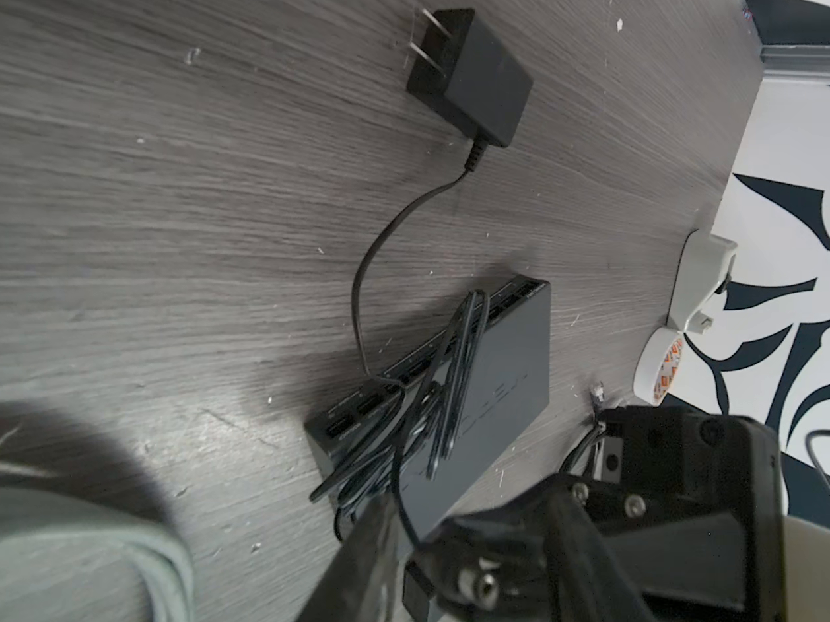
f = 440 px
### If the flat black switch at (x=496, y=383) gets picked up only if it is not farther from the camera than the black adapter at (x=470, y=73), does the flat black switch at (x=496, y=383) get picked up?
no

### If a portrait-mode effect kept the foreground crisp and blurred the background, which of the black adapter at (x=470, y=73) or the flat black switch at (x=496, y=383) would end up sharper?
the black adapter

